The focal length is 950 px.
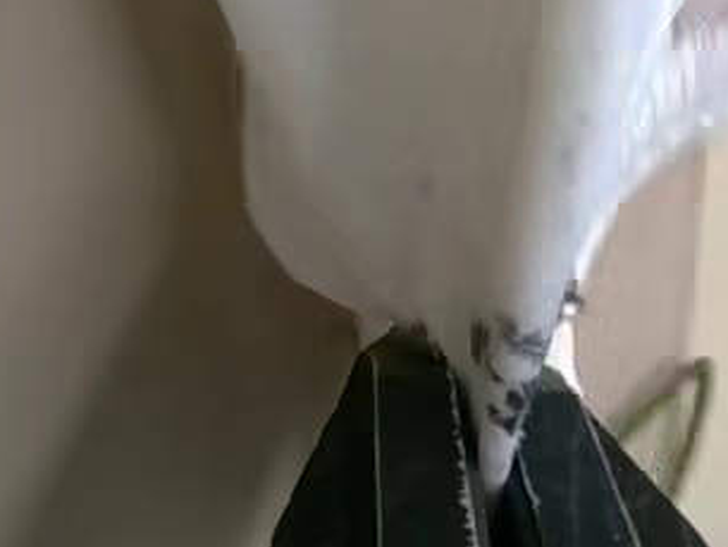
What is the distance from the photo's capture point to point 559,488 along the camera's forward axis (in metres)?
0.065

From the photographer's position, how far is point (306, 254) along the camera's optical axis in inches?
3.47

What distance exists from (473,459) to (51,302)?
4.1cm

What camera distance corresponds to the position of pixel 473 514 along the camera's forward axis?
0.205 ft

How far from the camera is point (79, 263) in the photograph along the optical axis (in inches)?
3.42

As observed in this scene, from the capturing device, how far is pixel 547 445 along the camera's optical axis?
6.7cm

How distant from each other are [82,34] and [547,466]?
0.177ft

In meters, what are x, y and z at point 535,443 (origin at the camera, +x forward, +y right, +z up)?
(0.067, 0.012, -0.012)

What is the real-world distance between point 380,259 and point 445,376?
1.4 centimetres

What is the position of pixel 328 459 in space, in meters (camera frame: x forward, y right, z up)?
(0.067, -0.003, -0.013)

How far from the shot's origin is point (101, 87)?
0.282 ft

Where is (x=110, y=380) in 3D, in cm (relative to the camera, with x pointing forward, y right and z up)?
(9.1, -2.5, -1.0)

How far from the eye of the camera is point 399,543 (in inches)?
2.38

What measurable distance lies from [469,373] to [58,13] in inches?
1.83

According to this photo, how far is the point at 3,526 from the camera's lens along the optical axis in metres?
0.084

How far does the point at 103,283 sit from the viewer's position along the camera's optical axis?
89 millimetres
